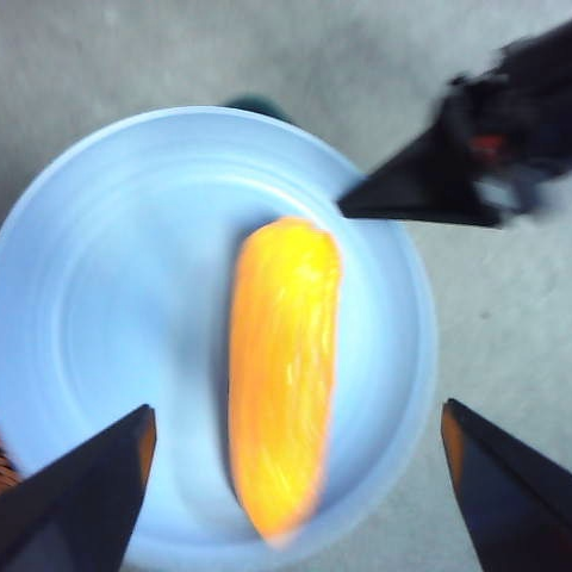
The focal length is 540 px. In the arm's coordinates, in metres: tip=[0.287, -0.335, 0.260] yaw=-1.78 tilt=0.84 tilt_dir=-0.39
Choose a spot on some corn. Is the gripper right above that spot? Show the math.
Corn: pixel (281, 371)
Going straight down, the gripper lands at: (250, 479)
Gap right in the picture ≈ 0.009 m
Gap up in the picture ≈ 0.040 m
Picture right, in the arm's axes = (cos(yaw), sin(yaw)) = (cos(-1.78), sin(-1.78)) = (-0.208, -0.978)
Picture up, in the arm's axes = (-sin(yaw), cos(yaw)) = (0.978, -0.208)
Move = gap right × picture right + gap up × picture up = 0.009 × (-0.208, -0.978) + 0.040 × (0.978, -0.208) = (0.037, -0.017) m
New position = tip + move = (0.287, -0.335) + (0.037, -0.017) = (0.324, -0.352) m
Distance to move = √(0.037² + (-0.017)²) = 0.041 m
Lined up (within 0.02 m)? 0.041 ≥ 0.02, so no
